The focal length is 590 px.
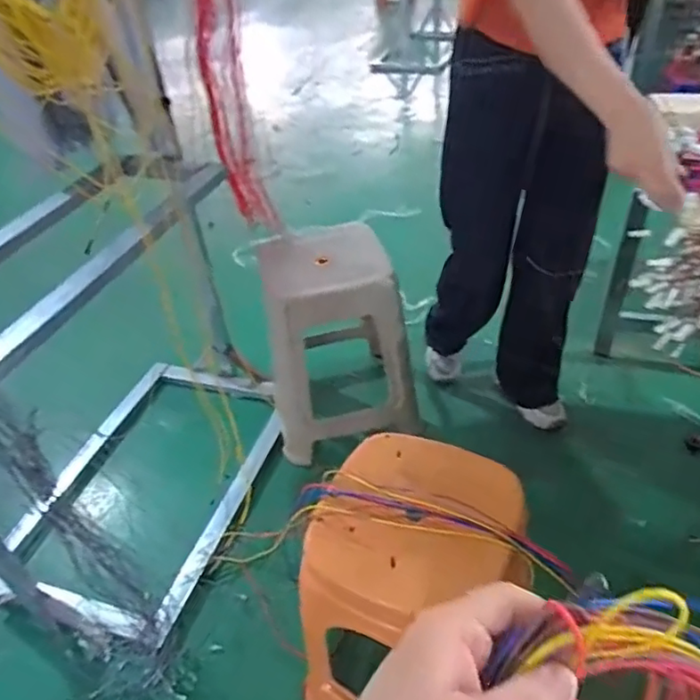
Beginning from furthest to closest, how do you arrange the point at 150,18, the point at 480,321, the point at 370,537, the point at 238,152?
the point at 480,321 → the point at 238,152 → the point at 150,18 → the point at 370,537

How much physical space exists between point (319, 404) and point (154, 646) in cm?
71.9

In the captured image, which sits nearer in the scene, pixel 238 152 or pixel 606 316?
pixel 238 152

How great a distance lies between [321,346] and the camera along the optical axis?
1.523 metres

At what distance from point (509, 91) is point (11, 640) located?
5.609 feet

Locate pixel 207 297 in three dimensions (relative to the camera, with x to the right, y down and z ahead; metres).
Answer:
(-0.343, -0.125, 1.426)

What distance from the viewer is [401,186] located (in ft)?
8.534

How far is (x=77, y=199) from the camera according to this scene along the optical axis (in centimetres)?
115.2

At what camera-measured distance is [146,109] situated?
1245 mm

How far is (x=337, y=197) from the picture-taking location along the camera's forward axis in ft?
7.677

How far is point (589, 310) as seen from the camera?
1.499 meters

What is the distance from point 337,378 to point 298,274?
34.8 centimetres

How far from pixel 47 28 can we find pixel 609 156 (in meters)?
0.772

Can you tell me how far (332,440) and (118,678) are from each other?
0.647m

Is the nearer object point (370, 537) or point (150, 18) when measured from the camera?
point (370, 537)

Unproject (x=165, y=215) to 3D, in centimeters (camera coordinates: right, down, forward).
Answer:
(-34.0, -24.8, 108.8)

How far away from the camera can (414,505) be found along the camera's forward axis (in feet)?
2.663

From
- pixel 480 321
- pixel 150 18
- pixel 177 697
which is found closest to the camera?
pixel 177 697

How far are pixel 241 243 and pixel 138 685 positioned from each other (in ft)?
4.693

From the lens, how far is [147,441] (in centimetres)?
154.3

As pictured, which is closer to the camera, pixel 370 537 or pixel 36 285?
pixel 370 537

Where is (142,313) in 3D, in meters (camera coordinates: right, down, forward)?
(-0.410, -0.073, 1.169)

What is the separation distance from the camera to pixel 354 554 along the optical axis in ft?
2.604
